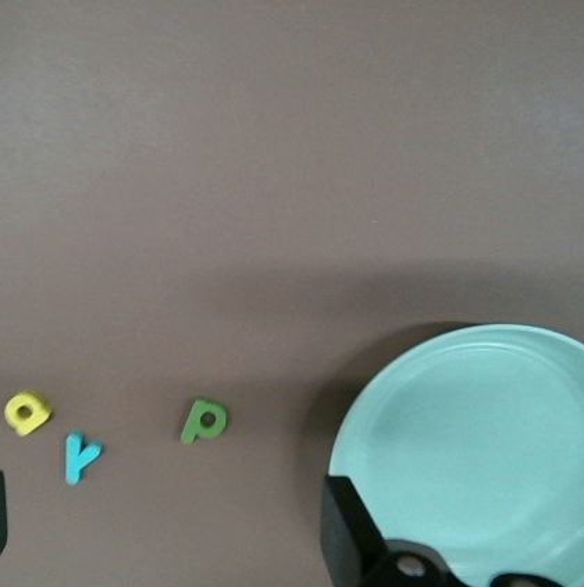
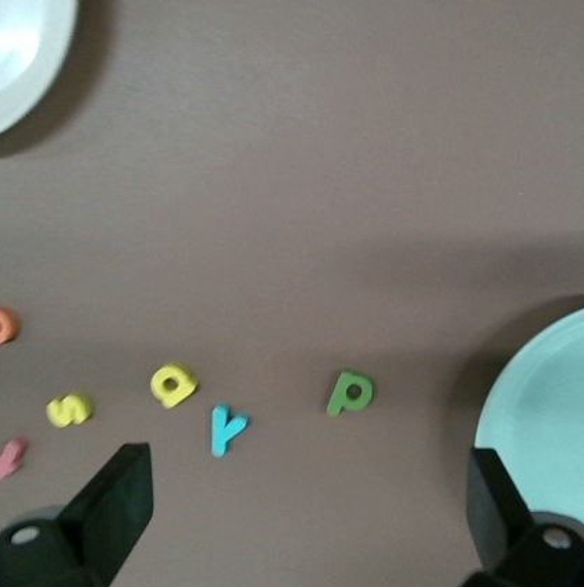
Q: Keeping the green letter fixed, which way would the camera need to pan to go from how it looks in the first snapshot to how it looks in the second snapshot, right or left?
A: left
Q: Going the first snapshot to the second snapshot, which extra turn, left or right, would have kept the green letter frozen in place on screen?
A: right
